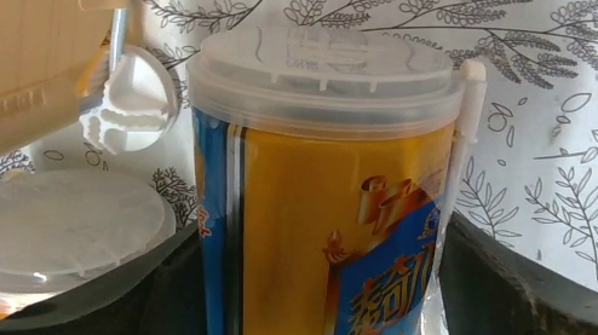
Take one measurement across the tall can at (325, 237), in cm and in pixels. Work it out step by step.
Actual span ~ 5.3 cm
Edge pixels: (201, 237), (438, 237)
Span in the image = 438 - 201 = 237 px
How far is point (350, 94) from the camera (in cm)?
9.4
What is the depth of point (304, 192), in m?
0.092
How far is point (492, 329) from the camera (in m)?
0.095
